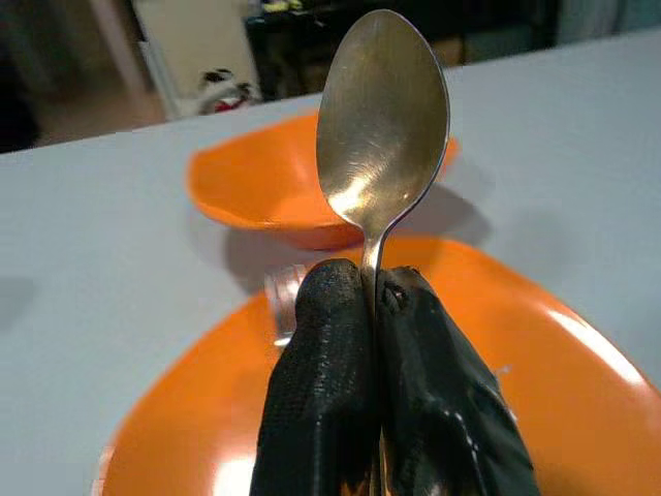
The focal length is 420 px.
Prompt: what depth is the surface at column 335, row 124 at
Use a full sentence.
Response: The range from the camera to the surface at column 335, row 124 is 0.131 m.

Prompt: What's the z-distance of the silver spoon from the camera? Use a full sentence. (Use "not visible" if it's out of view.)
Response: In camera coordinates, the silver spoon has a depth of 0.121 m.

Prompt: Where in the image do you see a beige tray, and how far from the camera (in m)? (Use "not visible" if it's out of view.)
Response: not visible

